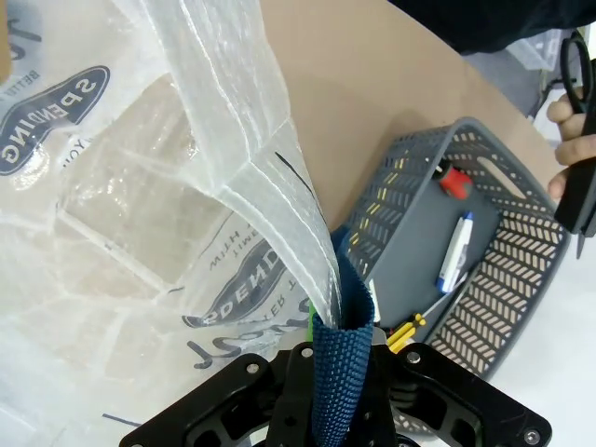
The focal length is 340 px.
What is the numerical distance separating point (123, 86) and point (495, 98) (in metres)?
0.469

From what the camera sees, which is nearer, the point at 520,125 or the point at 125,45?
the point at 125,45

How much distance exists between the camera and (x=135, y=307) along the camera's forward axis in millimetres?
349

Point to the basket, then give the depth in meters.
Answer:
(521,270), 0.352 meters

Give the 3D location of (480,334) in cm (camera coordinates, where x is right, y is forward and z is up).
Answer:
(22.7, 36.5, -13.0)

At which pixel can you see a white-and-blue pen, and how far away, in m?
(454,250), 0.401 m

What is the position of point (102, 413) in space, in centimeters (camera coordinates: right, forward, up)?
(-28.2, 37.7, -26.3)

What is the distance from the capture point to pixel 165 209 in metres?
0.334

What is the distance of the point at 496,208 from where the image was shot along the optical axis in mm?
415

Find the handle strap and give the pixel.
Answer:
(341, 320)

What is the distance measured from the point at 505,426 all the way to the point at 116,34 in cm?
41.3

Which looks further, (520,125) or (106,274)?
(520,125)

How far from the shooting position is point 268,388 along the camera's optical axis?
95 millimetres

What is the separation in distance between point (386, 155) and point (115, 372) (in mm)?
437

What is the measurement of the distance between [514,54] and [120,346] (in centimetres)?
174.9

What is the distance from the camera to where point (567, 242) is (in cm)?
29.9

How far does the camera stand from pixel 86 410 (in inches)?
14.57

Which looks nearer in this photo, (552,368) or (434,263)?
(434,263)

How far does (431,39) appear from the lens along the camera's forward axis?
35.7 centimetres

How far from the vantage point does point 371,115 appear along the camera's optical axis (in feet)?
1.202
